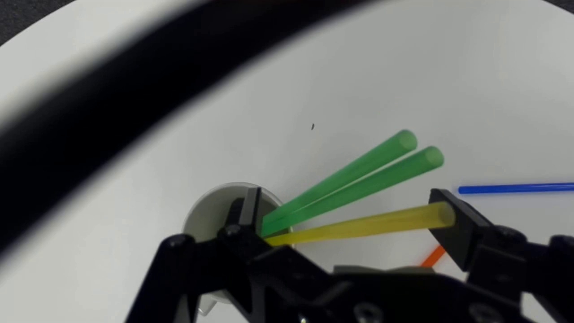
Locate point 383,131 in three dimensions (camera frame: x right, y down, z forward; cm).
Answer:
(10.9, -3.2, 33.0)

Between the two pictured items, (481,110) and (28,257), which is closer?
(481,110)

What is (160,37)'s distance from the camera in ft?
1.273

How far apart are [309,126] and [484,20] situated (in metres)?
0.218

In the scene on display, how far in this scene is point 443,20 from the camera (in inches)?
13.25

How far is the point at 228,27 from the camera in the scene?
37.6 cm

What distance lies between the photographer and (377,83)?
0.338 m

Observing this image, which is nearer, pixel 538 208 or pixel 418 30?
pixel 538 208

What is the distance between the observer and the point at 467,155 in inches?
12.32

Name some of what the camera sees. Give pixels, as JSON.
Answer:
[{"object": "yellow straw", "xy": [358, 228]}]

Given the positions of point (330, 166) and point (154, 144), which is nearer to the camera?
point (330, 166)

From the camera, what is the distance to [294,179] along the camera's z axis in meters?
0.337

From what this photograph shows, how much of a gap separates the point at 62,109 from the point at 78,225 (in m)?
0.152

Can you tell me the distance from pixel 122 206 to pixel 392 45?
36.2 cm

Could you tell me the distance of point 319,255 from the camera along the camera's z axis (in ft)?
1.052

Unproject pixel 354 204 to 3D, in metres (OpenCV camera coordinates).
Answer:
(0.075, 0.046, 0.323)

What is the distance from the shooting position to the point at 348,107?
339 mm

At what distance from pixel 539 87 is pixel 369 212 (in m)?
0.214
